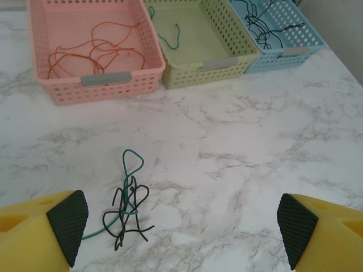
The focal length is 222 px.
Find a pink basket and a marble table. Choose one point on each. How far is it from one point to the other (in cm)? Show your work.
Pink basket: pixel (102, 85), depth ≈ 38.5 cm
Marble table: pixel (238, 129), depth ≈ 46.8 cm
Difference across the image ≈ 27.0 cm
Depth difference = 46.8 - 38.5 = 8.3 cm
Distance = sqrt(difference across the image^2 + depth difference^2) = sqrt(27.0^2 + 8.3^2) = 28.2 cm
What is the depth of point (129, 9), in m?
0.543
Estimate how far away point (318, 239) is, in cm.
6.9
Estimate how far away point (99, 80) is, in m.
0.354
